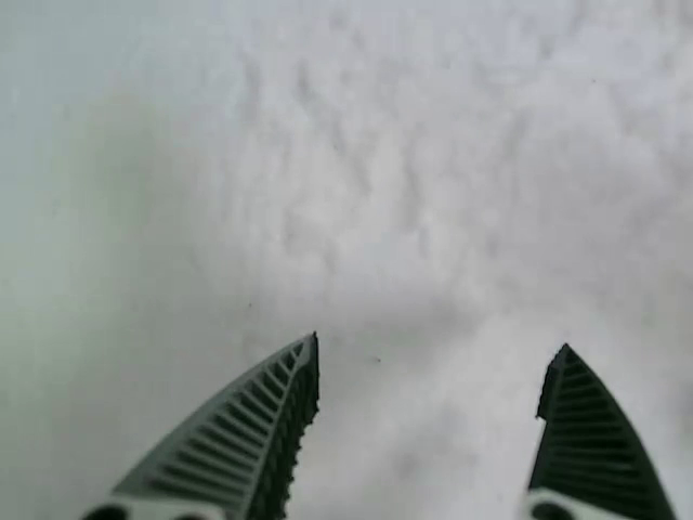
which one is more distant the spot at pixel 492,262 or the spot at pixel 114,218
The spot at pixel 114,218 is further away.

How far off is the spot at pixel 558,85 from whoever took this picture?
The spot at pixel 558,85 sits about 0.143 meters away.

Could you check which is nearer to the camera, the spot at pixel 678,475 or the spot at pixel 141,302?
The closer one is the spot at pixel 678,475.

Any idea how far the spot at pixel 558,85 is from the spot at pixel 204,205?
Straight line: 0.113 meters.

Please report the distance between the lens and the spot at pixel 436,101.
Approximately 0.148 meters.

Tell me how far into the scene the spot at pixel 204,205 sits, measured from the camera.
I'd say 0.159 meters.

